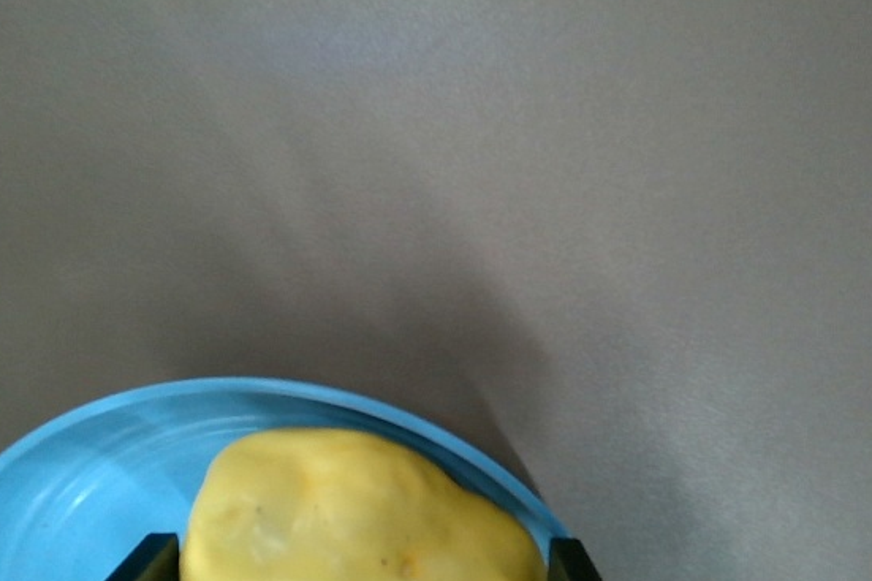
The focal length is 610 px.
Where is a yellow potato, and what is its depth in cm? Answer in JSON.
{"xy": [369, 570], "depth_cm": 12.5}
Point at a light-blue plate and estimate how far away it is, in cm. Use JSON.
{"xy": [43, 546], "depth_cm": 17.3}
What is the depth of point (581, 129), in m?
0.156
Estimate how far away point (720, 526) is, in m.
0.176
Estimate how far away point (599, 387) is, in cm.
16.9
